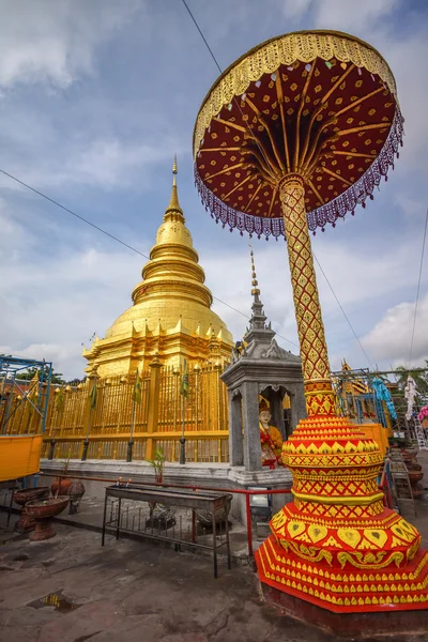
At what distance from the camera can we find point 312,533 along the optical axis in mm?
2887

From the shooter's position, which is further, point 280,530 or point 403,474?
point 403,474

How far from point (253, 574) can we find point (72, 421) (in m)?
9.51

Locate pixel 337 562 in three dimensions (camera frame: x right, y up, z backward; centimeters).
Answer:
(107, -209, -266)

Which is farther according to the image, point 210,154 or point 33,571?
point 210,154

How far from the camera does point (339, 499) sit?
2.97 meters

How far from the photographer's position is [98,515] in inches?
263

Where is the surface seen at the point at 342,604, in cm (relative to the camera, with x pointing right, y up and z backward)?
(106, -232, -251)

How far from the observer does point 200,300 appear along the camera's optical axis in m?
21.3

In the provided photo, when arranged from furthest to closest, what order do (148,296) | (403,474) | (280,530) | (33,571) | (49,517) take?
(148,296) > (403,474) > (49,517) > (33,571) > (280,530)

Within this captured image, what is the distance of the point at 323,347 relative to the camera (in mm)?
3861

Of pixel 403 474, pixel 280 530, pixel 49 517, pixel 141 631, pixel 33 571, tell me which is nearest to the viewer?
pixel 141 631

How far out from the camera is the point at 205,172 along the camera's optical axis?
577cm

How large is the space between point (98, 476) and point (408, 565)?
8.40 metres

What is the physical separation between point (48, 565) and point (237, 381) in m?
4.05

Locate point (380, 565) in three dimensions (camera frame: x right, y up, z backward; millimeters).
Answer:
(1411, -2074, -2602)

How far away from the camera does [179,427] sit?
8492 mm

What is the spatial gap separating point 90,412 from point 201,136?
934cm

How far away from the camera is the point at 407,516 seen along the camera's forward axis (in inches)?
247

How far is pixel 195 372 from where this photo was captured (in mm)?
8820

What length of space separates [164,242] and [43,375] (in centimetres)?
1576

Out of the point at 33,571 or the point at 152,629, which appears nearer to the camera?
the point at 152,629

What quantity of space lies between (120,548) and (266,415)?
3336 millimetres
